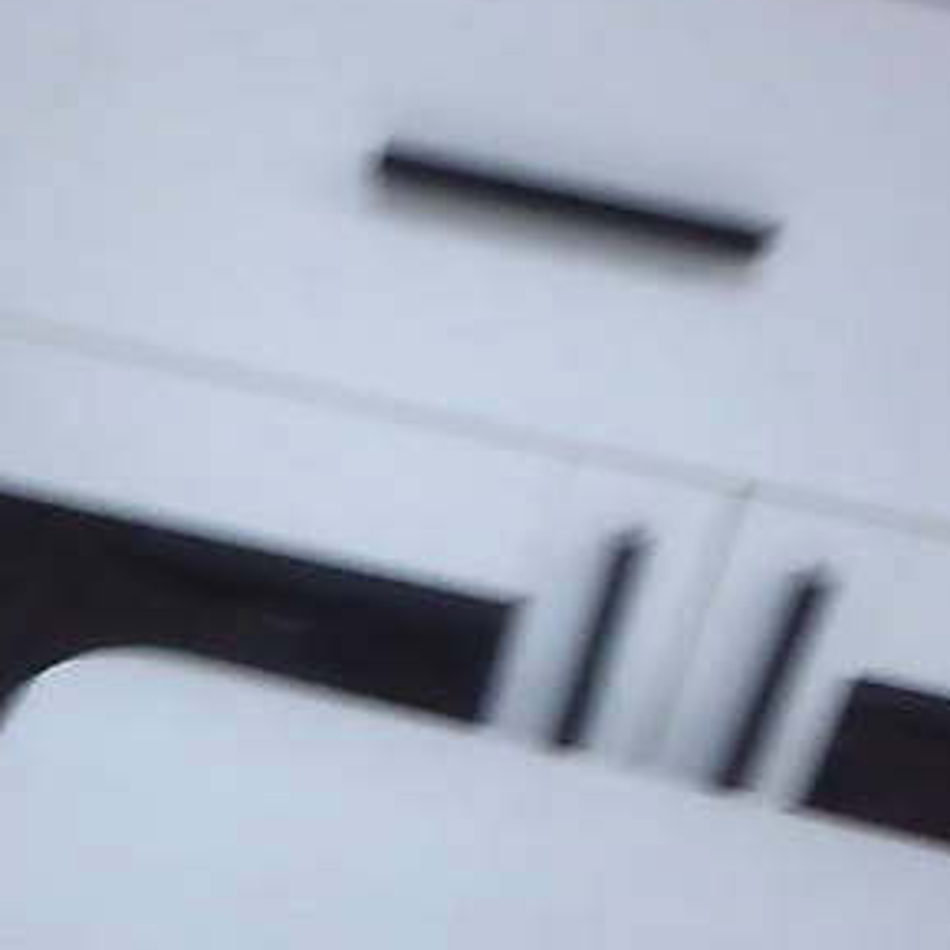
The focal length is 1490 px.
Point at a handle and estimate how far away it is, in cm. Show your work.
Pixel: (402, 166)
Opposite edges: (376, 159), (768, 244)
Apparent size = sqrt((768 - 376)^2 + (244 - 159)^2) = 401 px
True size ≈ 14.7 cm
Distance = focal length * true size / apparent size = 1490 * 14.7 / 401 = 54.6 cm
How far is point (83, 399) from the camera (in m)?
0.618
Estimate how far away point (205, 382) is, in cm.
60.9
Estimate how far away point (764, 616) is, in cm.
62.8
